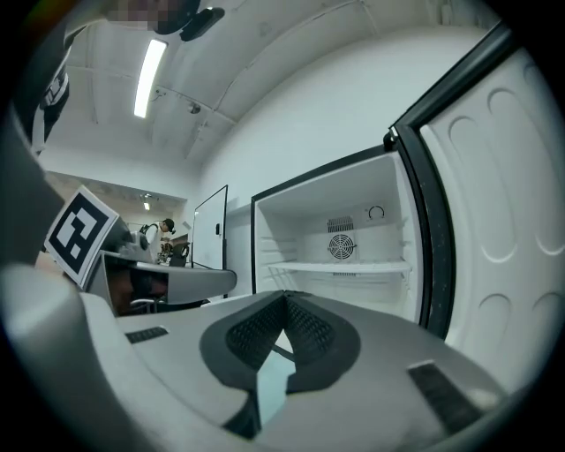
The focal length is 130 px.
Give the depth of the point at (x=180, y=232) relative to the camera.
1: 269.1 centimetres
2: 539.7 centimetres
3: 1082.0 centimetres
1: 269.1 centimetres
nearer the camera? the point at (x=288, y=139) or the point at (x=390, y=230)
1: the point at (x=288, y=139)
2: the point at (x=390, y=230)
2: the point at (x=390, y=230)
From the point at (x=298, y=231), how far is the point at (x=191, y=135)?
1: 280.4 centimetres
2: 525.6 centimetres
1: 280.4 centimetres
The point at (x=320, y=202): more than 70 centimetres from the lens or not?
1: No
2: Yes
1: No
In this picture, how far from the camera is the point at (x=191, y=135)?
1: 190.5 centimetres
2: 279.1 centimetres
1: 190.5 centimetres
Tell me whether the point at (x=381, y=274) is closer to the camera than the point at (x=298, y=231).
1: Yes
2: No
1: Yes
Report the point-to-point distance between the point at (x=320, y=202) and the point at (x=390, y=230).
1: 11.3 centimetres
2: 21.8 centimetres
2: 21.8 centimetres
